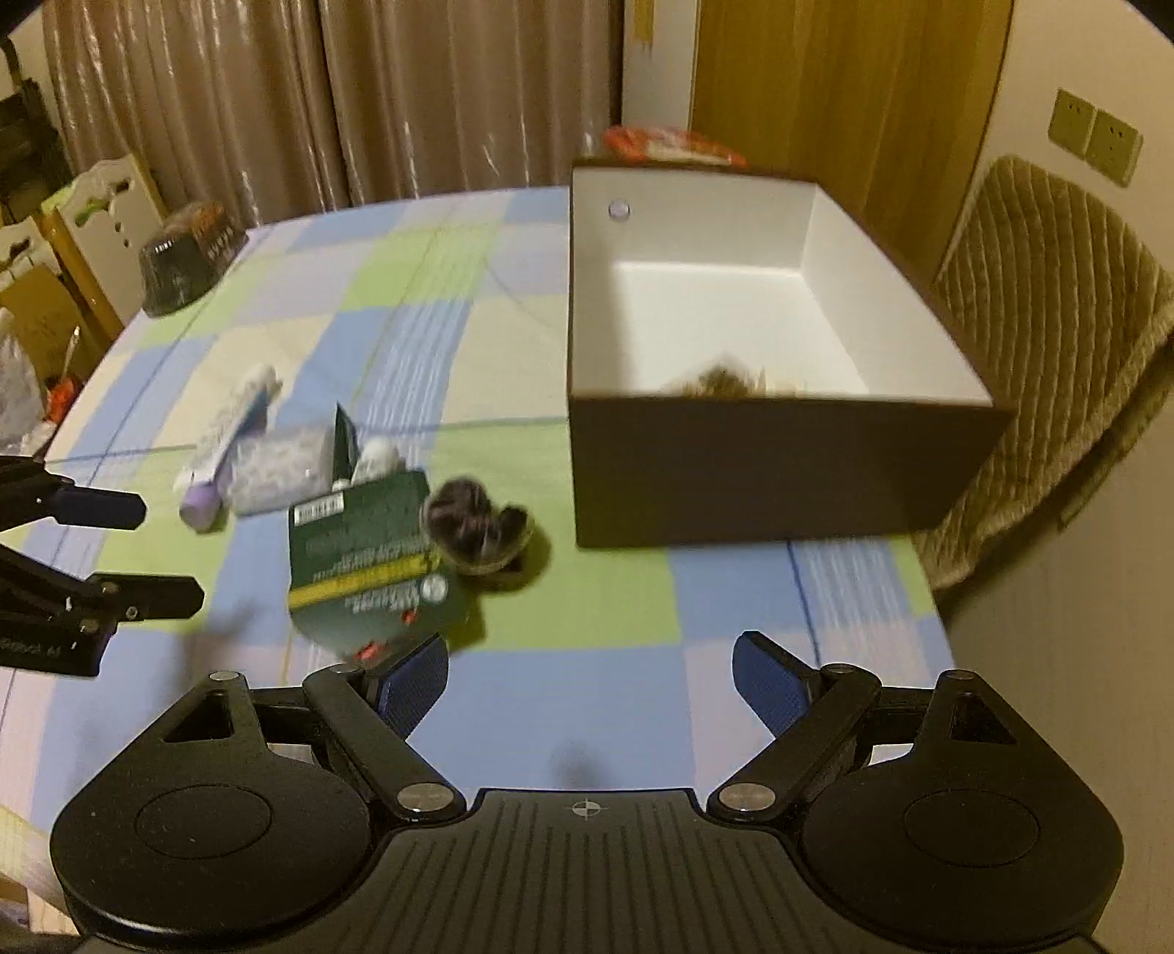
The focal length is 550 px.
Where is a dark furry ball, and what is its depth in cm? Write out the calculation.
Pixel: (478, 533)
Edges: (425, 500), (519, 557)
Size in pixels = √((519 − 425)² + (557 − 500)²) = 110 px
Actual size ≈ 5.9 cm
Distance from the camera = focal length × actual size / size in pixels = 550 × 5.9 / 110 = 29.5 cm
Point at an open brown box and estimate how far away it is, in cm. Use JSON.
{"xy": [771, 470], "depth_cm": 26.3}
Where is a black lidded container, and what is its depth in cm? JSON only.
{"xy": [188, 257], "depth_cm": 49.7}
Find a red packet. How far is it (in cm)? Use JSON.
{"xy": [672, 144], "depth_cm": 53.2}
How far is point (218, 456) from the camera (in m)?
0.331
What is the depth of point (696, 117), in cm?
60.2
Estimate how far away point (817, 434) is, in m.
0.242
